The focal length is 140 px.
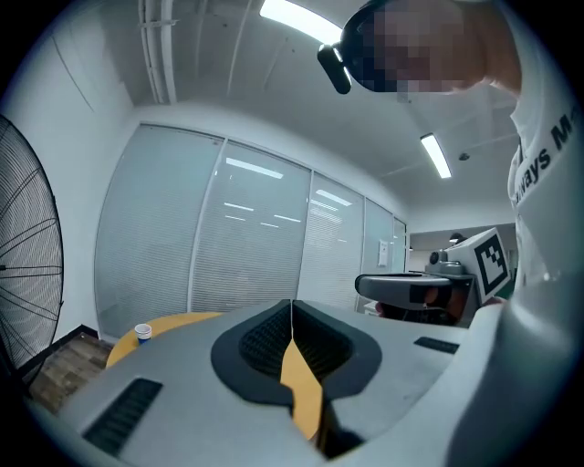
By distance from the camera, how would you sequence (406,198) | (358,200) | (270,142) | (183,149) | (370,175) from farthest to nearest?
(406,198)
(370,175)
(358,200)
(270,142)
(183,149)

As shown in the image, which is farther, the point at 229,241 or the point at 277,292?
the point at 277,292

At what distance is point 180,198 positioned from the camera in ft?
3.466

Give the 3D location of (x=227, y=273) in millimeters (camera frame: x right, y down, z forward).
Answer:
(-631, 381, 1224)

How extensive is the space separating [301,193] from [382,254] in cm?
206.2

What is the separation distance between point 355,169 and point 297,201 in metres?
1.468

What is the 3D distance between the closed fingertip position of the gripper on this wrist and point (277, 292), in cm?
146.4

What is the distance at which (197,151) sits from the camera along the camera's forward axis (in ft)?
3.734

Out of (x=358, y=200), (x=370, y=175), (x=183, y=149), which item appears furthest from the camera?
(x=370, y=175)

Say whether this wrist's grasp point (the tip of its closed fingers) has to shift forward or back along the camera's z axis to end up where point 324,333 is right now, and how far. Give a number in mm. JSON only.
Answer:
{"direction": "back", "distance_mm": 39}

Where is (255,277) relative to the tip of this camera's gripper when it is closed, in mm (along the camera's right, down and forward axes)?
(-390, 399, 1236)

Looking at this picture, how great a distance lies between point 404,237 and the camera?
315.6 cm

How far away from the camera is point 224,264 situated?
121.6 centimetres

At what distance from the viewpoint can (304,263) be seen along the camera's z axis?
1.606 metres

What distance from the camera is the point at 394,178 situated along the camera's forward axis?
296.1 centimetres

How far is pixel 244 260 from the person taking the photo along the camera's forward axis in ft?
4.289

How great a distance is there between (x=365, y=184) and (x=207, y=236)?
8.698 feet

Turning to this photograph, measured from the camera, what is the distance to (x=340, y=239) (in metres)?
1.909

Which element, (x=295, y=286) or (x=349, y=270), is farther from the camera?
(x=349, y=270)

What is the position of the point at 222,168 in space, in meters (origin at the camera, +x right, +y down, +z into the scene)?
(-0.737, -0.681, 1.257)

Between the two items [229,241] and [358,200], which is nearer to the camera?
[229,241]

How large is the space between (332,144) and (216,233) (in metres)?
2.199

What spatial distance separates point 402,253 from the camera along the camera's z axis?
3.022 metres

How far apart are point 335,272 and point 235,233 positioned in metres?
1.369

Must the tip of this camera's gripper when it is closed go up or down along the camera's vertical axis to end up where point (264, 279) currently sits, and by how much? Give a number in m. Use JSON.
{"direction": "down", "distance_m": 0.428}

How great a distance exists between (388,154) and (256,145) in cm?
300.0

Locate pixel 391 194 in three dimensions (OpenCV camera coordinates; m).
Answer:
(2.372, -0.950, 2.868)
